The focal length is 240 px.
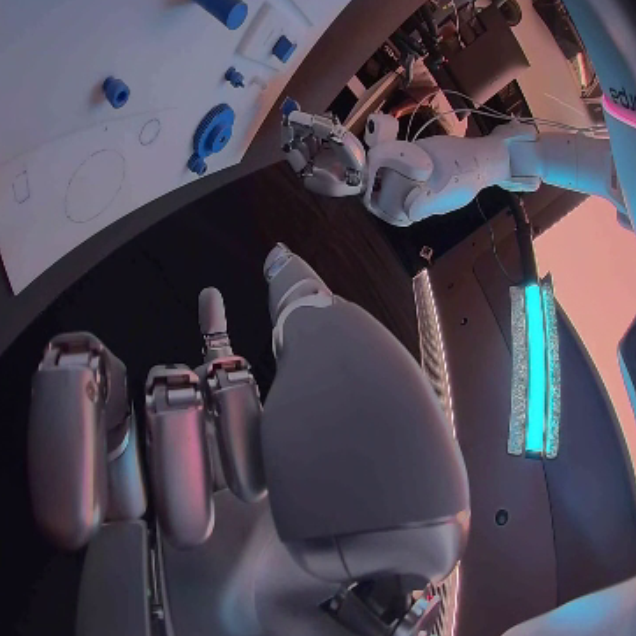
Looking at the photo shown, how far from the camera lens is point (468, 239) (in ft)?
8.18

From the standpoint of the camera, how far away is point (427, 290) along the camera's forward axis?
8.424ft

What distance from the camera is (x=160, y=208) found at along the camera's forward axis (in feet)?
0.92

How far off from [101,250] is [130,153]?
0.12m

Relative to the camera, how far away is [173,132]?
0.18 metres

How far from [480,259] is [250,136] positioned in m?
2.52

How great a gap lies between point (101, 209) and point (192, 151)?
0.13 m

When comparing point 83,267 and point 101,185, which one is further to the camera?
point 83,267

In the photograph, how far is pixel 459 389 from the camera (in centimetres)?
151.7

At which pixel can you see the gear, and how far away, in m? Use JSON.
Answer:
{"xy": [211, 136], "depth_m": 0.232}

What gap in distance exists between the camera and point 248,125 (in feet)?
1.05

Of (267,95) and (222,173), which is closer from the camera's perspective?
(267,95)

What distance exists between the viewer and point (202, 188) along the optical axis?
0.36 m

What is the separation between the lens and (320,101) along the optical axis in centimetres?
54.0

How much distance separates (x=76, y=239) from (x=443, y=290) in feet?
8.86

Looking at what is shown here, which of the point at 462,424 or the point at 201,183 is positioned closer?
the point at 201,183

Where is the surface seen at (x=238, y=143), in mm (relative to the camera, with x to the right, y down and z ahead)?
(-121, -232, 334)

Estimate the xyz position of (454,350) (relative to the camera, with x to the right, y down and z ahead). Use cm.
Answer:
(111.3, 18.9, 177.0)
